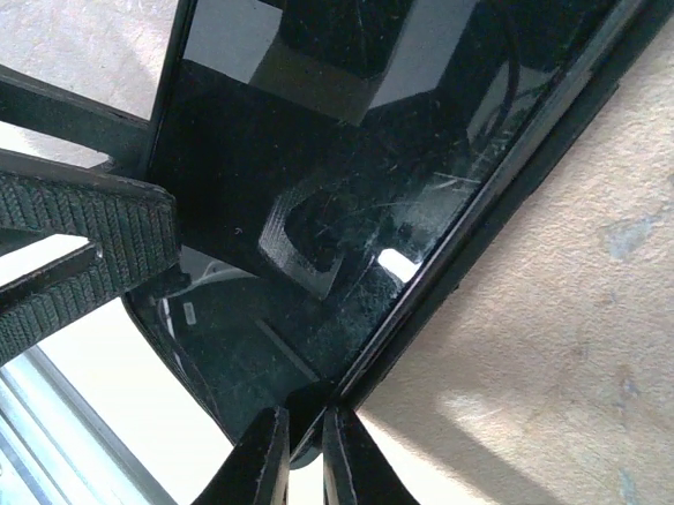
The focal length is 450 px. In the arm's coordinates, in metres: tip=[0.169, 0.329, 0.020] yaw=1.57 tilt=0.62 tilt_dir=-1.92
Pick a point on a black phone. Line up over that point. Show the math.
Black phone: at (344, 149)
Spot straight below the gripper: (321, 419)
Error right in the picture ≈ 0.004 m
Error up in the picture ≈ 0.058 m
Picture right, in the arm's axes = (cos(yaw), sin(yaw)) = (cos(1.57), sin(1.57)) = (0.001, 1.000)
Picture up, in the arm's axes = (-sin(yaw), cos(yaw)) = (-1.000, 0.001)
Move = error right × picture right + error up × picture up = 0.004 × (0.001, 1.000) + 0.058 × (-1.000, 0.001) = (-0.058, 0.004) m
Goal = tip + move = (0.169, 0.329) + (-0.058, 0.004) = (0.111, 0.333) m
Length of the move = √((-0.058)² + 0.004²) = 0.058 m
Lined up already (within 0.02 m)? 0.058 ≥ 0.02, so no
